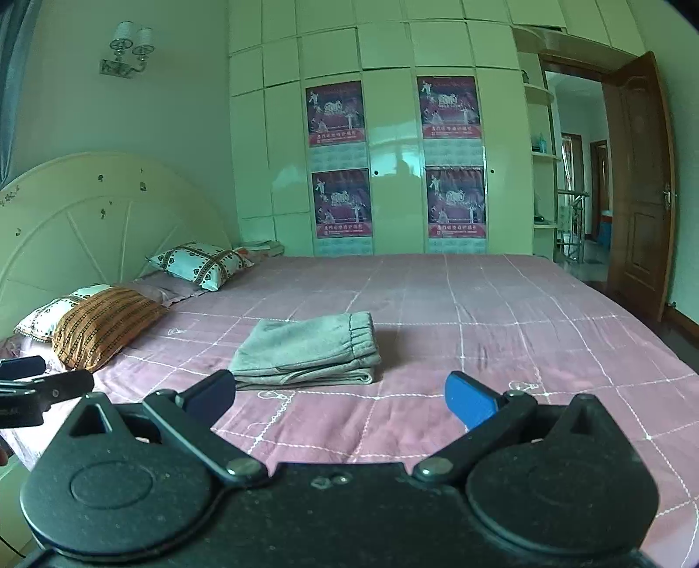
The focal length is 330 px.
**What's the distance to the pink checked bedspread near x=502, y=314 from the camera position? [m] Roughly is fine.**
0.79 m

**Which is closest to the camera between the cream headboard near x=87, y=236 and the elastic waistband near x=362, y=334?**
The elastic waistband

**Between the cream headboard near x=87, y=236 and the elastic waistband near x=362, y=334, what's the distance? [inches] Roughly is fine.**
48 in

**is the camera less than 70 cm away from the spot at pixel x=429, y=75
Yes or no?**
No

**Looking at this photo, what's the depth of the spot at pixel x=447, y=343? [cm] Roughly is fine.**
69 cm

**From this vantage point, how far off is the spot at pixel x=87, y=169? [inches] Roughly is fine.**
39 in

